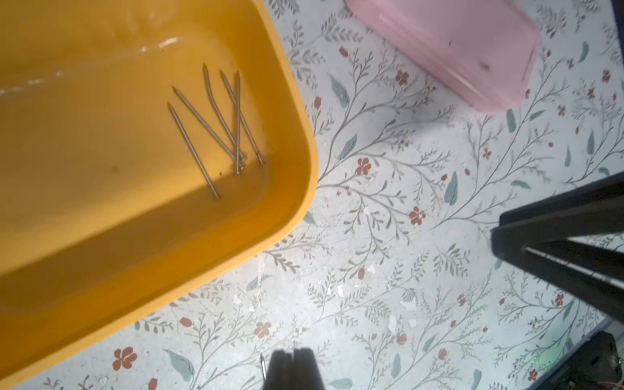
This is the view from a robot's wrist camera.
- How far into the scene is the surface at (86,175), counting from the camera in millimetres?
- 173 millimetres or so.
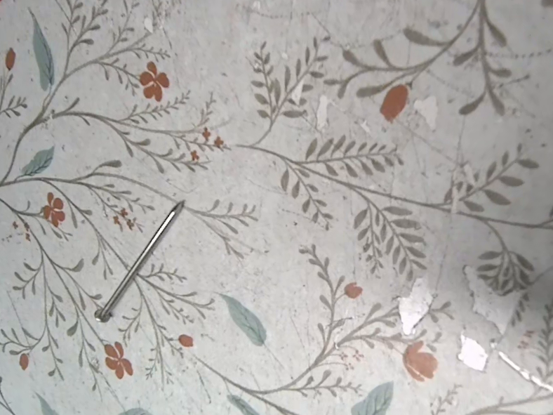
- How far into the scene is the surface at (345,142), counting from the camera in millimetres?
- 162 millimetres or so.
